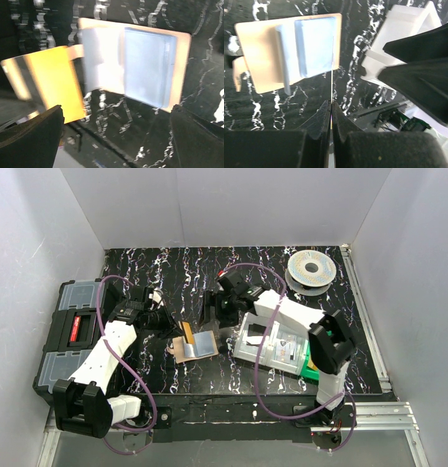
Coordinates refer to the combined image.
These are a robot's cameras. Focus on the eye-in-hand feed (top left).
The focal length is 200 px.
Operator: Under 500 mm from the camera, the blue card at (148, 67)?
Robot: yes
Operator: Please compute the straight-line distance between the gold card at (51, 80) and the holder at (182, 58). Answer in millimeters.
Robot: 140 mm
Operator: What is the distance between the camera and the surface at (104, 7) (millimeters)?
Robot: 256 mm
